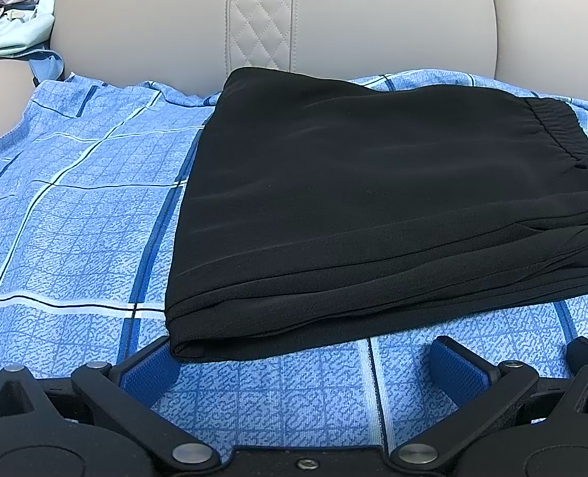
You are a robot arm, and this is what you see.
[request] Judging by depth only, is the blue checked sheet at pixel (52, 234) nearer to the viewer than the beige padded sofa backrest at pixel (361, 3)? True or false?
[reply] true
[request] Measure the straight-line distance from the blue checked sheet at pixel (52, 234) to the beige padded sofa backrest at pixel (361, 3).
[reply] roughly 442 mm
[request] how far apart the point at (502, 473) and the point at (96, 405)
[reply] roughly 85 mm
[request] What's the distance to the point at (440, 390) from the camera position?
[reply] roughly 135 mm
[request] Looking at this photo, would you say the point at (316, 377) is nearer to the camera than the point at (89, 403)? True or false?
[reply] false
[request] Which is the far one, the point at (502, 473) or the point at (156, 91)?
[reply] the point at (156, 91)
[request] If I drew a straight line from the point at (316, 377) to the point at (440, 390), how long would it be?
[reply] roughly 50 mm
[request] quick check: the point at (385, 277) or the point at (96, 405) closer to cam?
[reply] the point at (96, 405)
